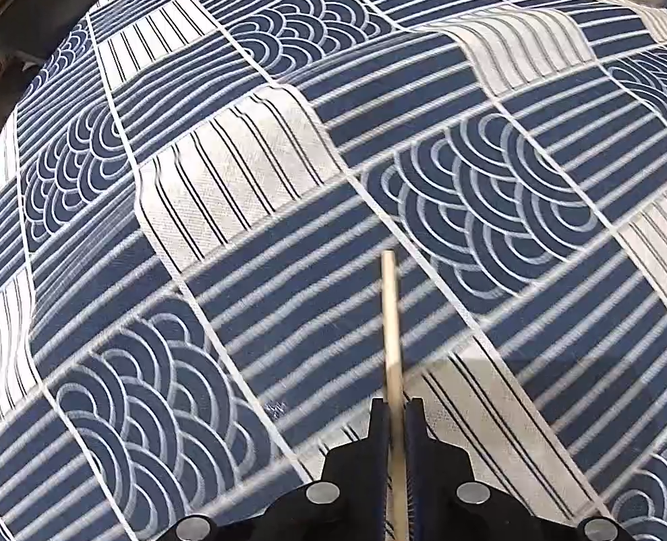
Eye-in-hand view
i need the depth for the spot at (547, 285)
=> 0.131 metres
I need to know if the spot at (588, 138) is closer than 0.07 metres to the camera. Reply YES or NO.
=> NO
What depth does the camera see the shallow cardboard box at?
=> I don't see a shallow cardboard box.
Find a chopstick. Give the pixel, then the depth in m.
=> (392, 330), 0.132 metres
